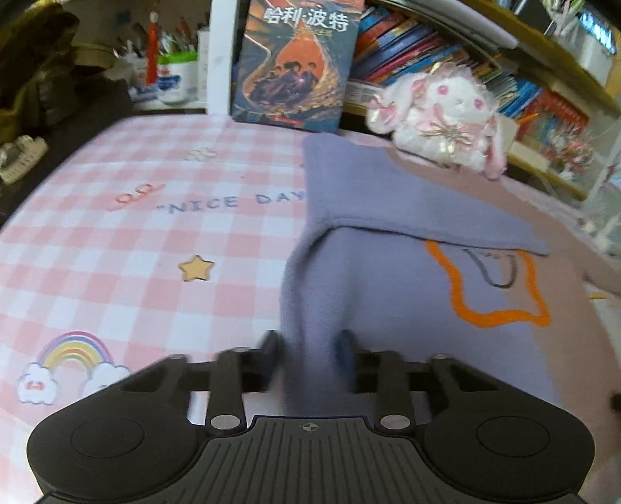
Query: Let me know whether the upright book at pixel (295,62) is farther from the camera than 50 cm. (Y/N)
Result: N
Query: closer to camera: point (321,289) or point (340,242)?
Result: point (321,289)
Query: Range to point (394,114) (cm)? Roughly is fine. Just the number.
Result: 38
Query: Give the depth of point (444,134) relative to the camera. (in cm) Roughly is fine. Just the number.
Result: 37
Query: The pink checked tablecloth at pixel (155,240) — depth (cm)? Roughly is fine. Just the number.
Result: 21
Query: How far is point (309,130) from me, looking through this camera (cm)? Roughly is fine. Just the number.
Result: 39
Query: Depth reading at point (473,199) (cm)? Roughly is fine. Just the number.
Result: 32
